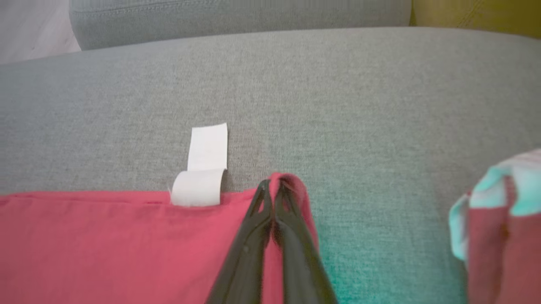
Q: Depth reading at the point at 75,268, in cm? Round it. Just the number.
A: 11
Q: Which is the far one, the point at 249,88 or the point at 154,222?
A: point at 249,88
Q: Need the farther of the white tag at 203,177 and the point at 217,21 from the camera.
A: point at 217,21
